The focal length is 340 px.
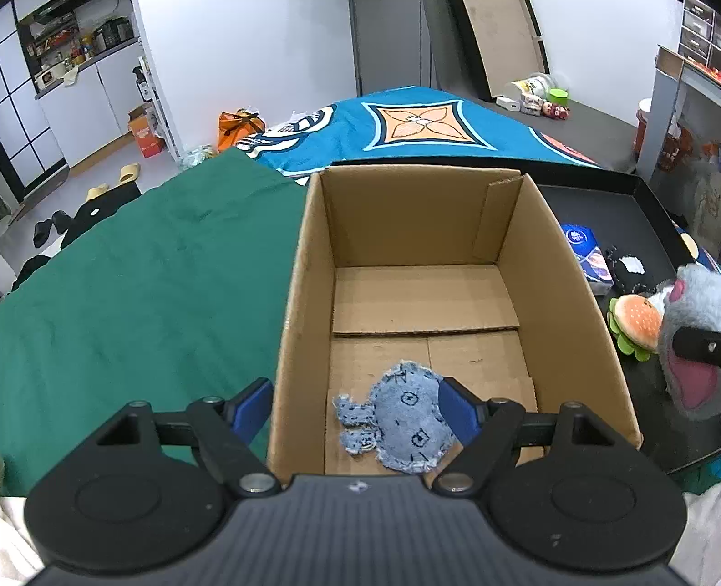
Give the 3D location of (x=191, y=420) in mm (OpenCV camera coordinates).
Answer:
(-47, 35, 81)

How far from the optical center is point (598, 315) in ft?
0.431

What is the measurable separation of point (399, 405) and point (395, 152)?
0.344m

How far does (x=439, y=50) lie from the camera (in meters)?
0.572

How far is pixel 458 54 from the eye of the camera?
0.589 metres

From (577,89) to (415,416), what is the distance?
98.1cm

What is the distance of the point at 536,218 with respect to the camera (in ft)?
0.630

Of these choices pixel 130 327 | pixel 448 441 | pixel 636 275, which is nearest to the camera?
pixel 448 441

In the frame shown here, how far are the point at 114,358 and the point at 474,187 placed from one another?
340 mm

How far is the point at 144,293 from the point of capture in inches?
11.89

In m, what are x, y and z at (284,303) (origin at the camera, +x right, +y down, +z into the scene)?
(-0.063, 0.009, 0.277)

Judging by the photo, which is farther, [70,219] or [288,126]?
[70,219]

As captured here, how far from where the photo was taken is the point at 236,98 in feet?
3.765

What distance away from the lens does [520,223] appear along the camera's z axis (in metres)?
0.216

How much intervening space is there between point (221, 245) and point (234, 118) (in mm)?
1007

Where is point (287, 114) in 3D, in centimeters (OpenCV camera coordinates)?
(-31.9, -79.2, 133.7)

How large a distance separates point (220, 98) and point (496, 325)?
1362 mm

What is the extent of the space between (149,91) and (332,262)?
1.507m

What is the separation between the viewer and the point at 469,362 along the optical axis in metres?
0.218

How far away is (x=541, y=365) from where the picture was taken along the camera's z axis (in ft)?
0.620

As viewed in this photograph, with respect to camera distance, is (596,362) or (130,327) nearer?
(596,362)

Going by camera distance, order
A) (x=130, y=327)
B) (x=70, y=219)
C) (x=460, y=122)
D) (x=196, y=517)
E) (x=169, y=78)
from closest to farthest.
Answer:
(x=196, y=517) → (x=130, y=327) → (x=460, y=122) → (x=169, y=78) → (x=70, y=219)

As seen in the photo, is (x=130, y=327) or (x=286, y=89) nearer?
(x=130, y=327)
